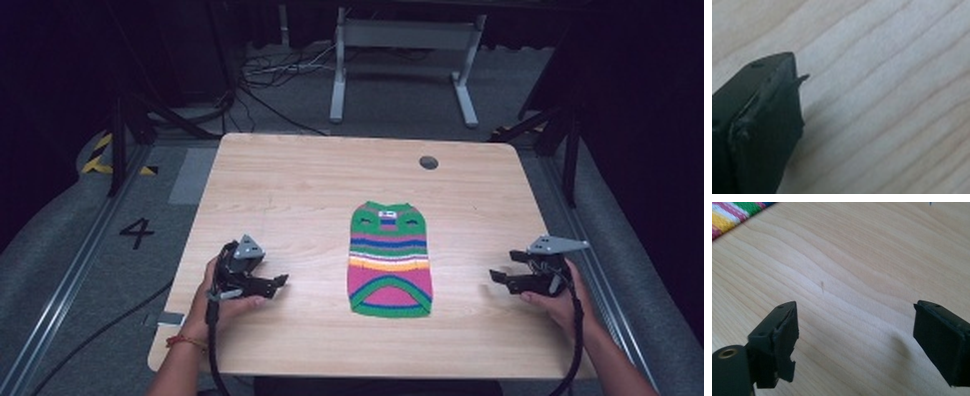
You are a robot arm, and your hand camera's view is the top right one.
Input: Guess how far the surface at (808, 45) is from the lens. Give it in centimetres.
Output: I'd estimate 11.9 centimetres.
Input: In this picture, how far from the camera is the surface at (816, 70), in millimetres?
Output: Estimated at 116 millimetres.
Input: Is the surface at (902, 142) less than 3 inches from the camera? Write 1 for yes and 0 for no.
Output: 0
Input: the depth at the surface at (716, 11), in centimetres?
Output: Around 12.7 centimetres.
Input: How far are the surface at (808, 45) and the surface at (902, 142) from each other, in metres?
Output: That's roughly 0.041 metres.
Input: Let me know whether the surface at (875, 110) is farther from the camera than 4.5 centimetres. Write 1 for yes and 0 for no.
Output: 1
